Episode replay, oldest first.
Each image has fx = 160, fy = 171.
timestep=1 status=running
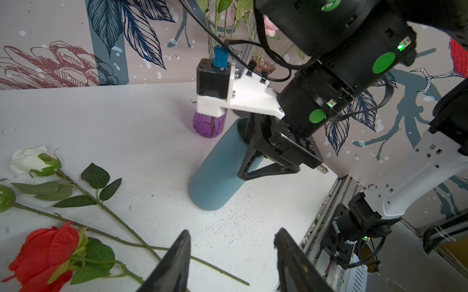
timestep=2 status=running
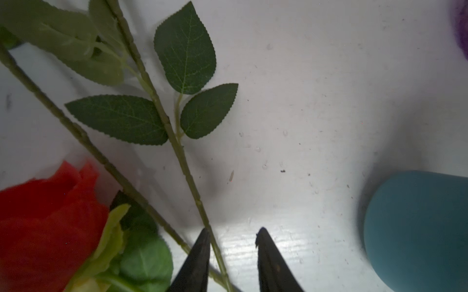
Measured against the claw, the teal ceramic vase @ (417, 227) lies right.
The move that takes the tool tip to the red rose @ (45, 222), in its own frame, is 8.3 centimeters to the left, 2.5 centimeters up and 1.0 centimeters back.
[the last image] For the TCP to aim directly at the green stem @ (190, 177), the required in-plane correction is 3.1 centimeters to the left and 0.9 centimeters up.
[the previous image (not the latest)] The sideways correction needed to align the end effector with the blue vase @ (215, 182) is 3.1 centimeters to the left.
